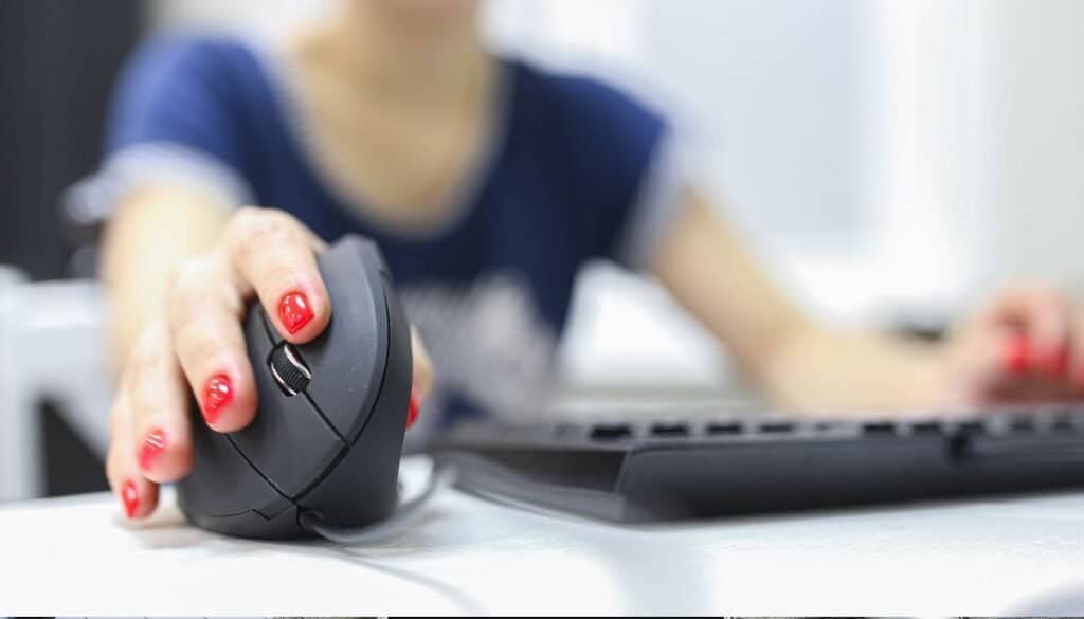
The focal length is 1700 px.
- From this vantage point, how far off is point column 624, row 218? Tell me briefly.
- 1.296m.
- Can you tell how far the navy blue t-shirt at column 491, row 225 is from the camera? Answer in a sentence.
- It's roughly 1.208m from the lens.
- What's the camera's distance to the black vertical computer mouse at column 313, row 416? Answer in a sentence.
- It's 0.493m away.
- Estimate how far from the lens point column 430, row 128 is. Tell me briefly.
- 1.240m, roughly.
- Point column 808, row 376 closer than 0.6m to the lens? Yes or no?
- no
